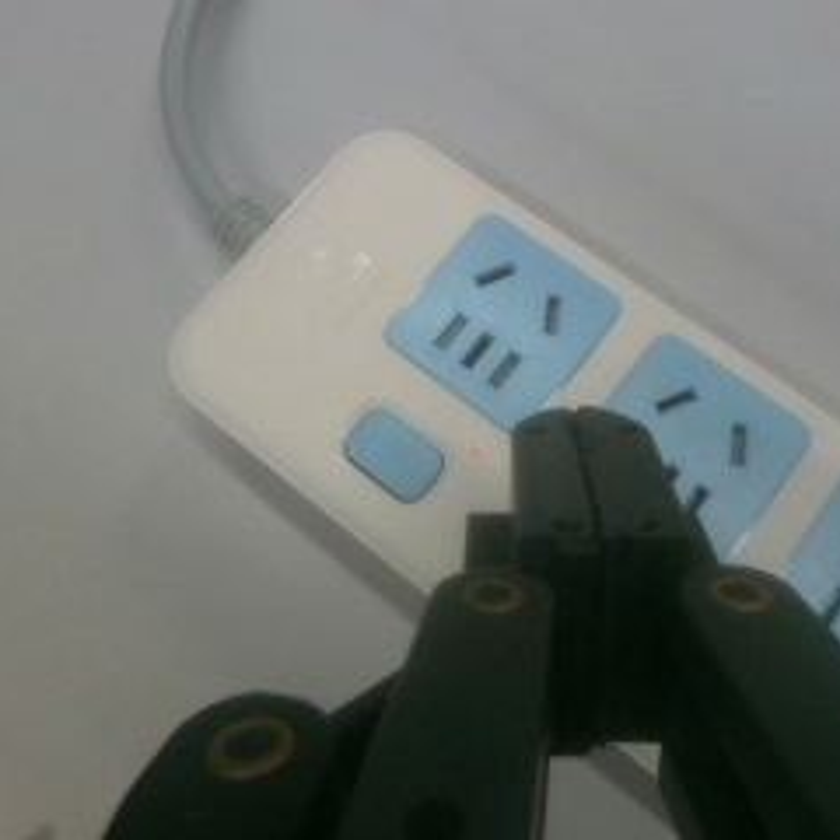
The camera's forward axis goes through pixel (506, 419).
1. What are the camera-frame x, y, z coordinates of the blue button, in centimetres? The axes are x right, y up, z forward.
(-2.1, -0.7, 13.9)
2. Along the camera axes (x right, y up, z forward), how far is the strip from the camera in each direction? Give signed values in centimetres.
(-3.4, 2.4, 14.7)
